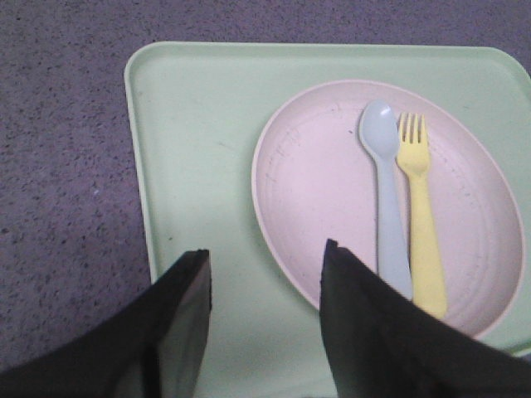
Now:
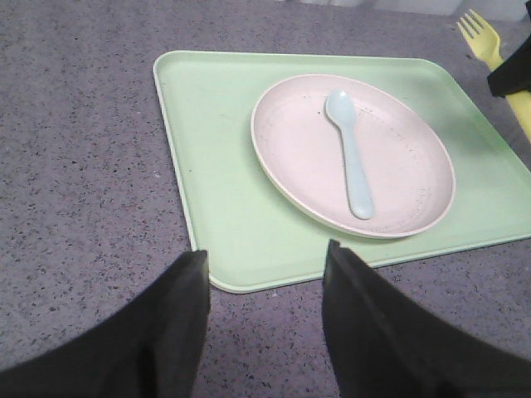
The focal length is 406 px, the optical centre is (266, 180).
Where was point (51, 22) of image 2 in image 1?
out of view
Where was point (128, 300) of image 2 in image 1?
out of view
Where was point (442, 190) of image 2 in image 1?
[507, 264]
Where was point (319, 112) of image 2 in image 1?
[351, 131]
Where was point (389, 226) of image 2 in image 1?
hidden
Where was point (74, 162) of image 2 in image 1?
[5, 230]
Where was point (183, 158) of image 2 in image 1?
[161, 218]
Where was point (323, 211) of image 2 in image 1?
hidden
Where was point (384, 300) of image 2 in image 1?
on the gripper
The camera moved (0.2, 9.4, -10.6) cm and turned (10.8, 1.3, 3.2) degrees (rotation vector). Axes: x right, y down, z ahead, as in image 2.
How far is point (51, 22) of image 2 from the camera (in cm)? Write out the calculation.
In image 1: out of view, so can't triangulate
Depth ~ 42.3 cm
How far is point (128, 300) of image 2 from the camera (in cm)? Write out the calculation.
In image 1: out of view, so can't triangulate
Depth ~ 27.0 cm
